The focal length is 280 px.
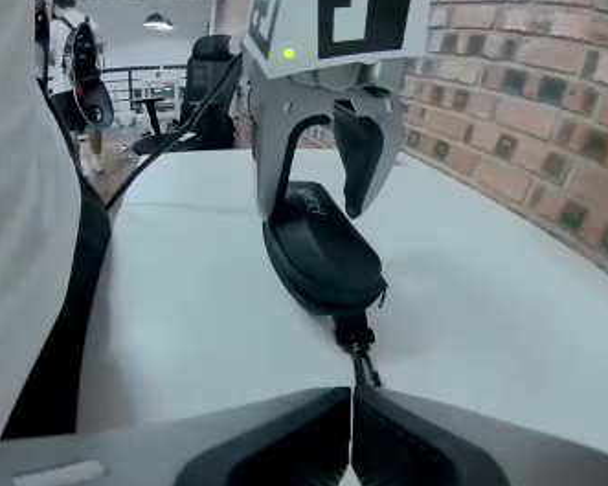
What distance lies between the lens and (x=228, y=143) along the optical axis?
1.811 m

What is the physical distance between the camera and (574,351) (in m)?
0.162

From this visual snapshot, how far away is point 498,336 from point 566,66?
44.4cm

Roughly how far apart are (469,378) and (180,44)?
5439 millimetres

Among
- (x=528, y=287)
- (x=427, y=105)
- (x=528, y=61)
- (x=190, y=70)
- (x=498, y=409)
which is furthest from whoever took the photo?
(x=190, y=70)

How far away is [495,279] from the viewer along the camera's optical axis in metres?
0.246

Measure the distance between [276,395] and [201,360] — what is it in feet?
0.171

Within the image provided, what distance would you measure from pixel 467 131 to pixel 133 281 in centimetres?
59.9

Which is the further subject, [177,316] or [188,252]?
[188,252]

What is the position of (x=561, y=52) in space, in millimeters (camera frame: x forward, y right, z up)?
(275, 389, 314)

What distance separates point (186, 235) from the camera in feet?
0.905

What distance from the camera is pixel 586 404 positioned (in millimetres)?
121

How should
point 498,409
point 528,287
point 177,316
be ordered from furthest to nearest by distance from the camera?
1. point 528,287
2. point 177,316
3. point 498,409

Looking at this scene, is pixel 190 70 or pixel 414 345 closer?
pixel 414 345

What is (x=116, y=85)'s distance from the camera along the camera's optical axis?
3.686 m

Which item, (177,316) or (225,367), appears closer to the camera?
(225,367)

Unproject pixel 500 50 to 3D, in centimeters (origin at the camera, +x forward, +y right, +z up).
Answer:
(37.5, 34.6, 36.6)

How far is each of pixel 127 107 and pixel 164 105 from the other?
1.853 ft

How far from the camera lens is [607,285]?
242 millimetres

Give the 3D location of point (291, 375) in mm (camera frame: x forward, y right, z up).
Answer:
(158, -9, -79)

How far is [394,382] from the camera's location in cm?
15.3

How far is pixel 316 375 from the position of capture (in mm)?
158

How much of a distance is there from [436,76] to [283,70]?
59.3 cm
